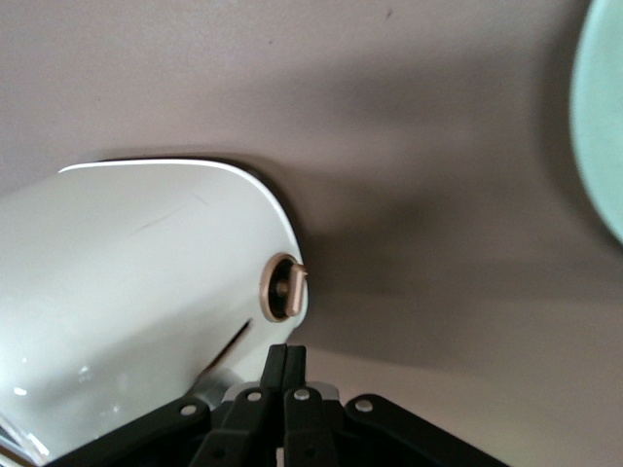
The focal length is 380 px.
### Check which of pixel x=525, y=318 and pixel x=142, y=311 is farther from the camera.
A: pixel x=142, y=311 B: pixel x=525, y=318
B

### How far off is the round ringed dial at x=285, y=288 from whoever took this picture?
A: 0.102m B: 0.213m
B

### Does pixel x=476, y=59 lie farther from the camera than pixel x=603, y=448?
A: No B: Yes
A

